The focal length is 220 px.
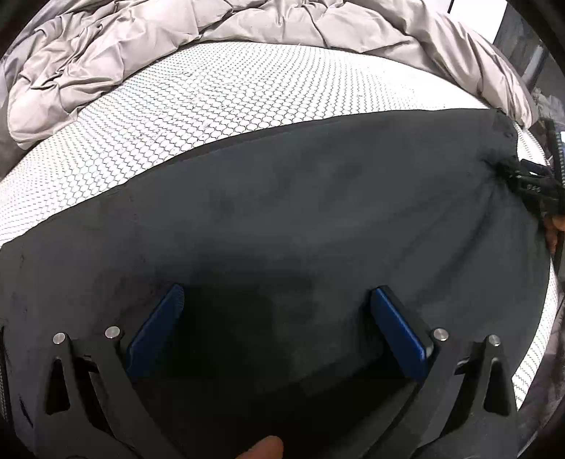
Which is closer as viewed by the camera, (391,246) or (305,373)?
(305,373)

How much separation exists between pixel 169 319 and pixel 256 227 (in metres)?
0.076

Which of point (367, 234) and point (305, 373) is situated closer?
point (305, 373)

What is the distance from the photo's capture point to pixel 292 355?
4.29 inches

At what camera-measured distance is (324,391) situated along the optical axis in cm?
9.7

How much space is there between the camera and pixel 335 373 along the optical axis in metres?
0.103

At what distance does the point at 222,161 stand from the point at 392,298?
5.64 inches

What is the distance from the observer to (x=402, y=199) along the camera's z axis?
0.160 metres

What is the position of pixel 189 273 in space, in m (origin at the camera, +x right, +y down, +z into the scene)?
(-0.056, 0.027, 0.126)

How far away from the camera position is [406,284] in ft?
0.428

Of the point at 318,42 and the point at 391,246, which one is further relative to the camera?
the point at 318,42

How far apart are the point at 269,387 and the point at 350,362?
0.154ft

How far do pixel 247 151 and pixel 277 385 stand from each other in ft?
0.517

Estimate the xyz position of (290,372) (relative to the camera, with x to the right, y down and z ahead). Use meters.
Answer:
(0.005, 0.077, 0.104)

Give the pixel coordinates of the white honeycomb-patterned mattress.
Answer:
(210, 98)

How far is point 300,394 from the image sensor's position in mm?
96

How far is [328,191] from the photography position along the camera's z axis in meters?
0.156

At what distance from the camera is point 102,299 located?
111 millimetres
